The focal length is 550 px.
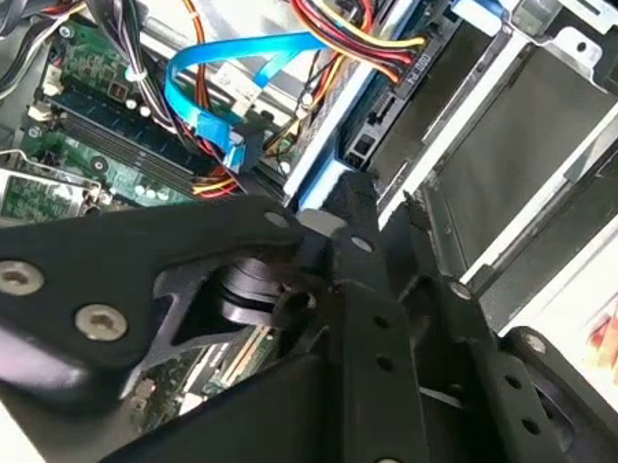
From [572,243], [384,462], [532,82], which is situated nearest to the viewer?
[384,462]

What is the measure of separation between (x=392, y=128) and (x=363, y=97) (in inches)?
0.67

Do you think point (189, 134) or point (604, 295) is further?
point (604, 295)

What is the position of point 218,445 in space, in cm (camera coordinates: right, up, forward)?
(-1.1, -2.6, 6.5)

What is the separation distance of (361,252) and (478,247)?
0.172 meters

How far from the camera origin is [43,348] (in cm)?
6.4

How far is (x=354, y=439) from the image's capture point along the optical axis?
0.215 feet

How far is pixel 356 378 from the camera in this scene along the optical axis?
0.248ft

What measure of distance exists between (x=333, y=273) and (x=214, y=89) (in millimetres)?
228

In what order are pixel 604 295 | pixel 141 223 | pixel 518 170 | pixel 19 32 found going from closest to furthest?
pixel 141 223 → pixel 518 170 → pixel 19 32 → pixel 604 295

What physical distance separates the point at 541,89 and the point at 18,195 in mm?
346

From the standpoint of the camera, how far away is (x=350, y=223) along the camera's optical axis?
12.9cm

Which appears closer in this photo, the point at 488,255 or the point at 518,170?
the point at 488,255

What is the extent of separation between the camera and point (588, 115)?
0.221 metres

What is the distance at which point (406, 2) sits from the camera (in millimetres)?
186

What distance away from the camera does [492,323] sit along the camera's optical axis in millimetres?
221

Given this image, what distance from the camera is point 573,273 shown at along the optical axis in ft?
1.354

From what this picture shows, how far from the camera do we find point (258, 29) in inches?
13.27

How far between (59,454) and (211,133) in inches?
5.22

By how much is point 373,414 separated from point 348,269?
0.041 metres

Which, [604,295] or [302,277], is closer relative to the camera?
[302,277]

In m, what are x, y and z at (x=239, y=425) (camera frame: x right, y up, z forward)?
(-0.009, -0.025, 0.069)

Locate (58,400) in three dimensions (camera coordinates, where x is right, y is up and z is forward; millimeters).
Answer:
(-30, -20, 66)
